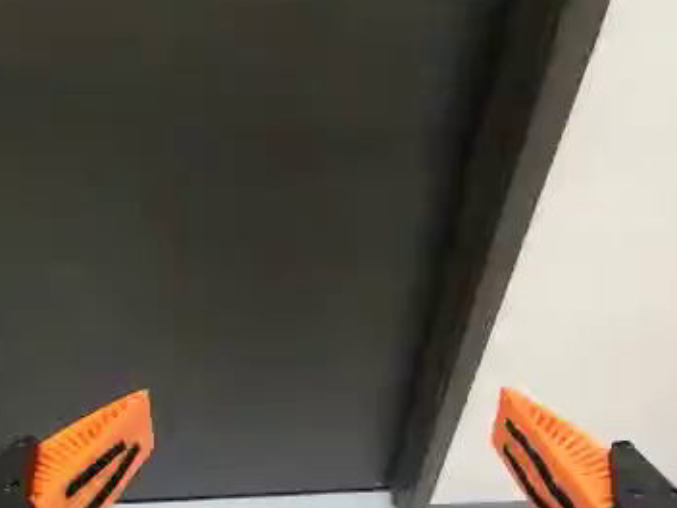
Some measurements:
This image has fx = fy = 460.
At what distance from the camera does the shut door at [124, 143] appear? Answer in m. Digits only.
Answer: 0.493
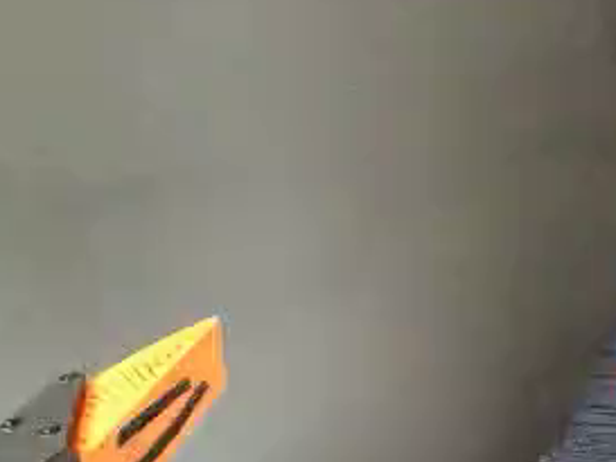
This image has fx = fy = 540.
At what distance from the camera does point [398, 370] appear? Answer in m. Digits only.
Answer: 0.552
